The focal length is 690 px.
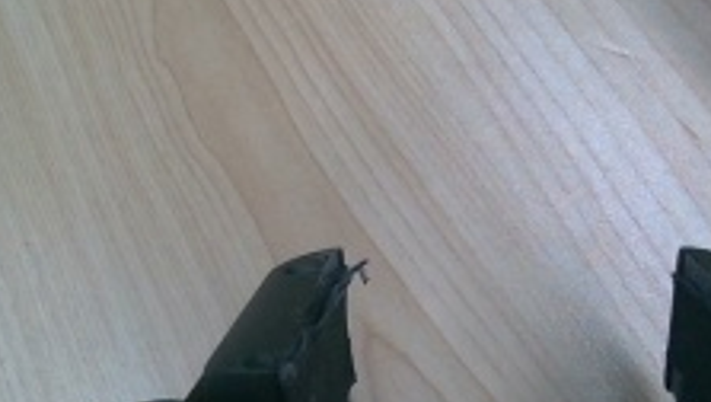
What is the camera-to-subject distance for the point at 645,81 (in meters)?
0.148

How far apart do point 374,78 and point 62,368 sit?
0.099m

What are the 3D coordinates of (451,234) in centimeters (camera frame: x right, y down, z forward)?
(2.1, 0.7, 14.9)

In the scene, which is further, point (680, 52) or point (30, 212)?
point (30, 212)

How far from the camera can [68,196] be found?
0.186 meters

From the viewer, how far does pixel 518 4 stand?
16.6 centimetres

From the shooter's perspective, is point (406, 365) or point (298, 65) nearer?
point (406, 365)

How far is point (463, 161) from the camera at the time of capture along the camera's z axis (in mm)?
155

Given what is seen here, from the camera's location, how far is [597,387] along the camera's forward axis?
0.415 feet

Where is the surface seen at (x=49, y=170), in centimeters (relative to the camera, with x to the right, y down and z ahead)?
(-7.7, -0.7, 19.1)

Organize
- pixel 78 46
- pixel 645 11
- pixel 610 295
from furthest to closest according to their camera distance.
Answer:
1. pixel 78 46
2. pixel 645 11
3. pixel 610 295

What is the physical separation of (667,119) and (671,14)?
2.7 cm

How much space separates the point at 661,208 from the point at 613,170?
1.3cm

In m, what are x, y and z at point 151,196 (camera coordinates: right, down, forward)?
(-0.049, -0.001, 0.178)

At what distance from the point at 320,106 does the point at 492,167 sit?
0.046 m

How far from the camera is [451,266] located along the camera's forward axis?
0.478 feet

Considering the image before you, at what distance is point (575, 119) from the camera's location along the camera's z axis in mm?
150

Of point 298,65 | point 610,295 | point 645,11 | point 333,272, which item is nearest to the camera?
point 333,272

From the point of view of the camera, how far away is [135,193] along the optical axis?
7.08 inches

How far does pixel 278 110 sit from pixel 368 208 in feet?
0.121

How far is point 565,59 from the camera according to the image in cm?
15.7

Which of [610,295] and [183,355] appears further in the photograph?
[183,355]

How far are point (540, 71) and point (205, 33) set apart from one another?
0.293ft
